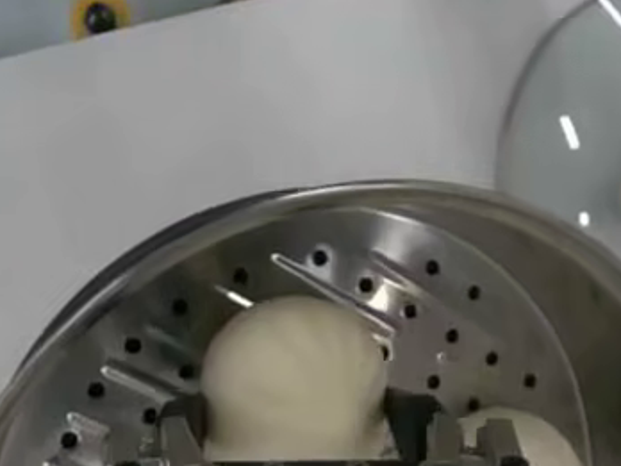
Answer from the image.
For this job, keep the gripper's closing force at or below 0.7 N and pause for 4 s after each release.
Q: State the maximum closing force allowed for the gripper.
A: The maximum closing force is 0.7 N.
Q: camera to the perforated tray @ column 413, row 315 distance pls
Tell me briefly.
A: Its depth is about 27.6 centimeters.
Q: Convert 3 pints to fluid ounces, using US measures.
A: Three US pints equal 48 US fluid ounces.
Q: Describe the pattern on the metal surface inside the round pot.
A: It is dotted with small round holes and has raised ridges between them.
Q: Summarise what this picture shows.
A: A gripper is at a smooth, whitish bun-like item over a metal steamer, with another pale item at the lower right and a glass lid nearby on a white surface.
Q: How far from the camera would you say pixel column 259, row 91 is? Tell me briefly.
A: Close to 40.4 centimeters.
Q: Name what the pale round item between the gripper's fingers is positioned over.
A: A metal steamer tray
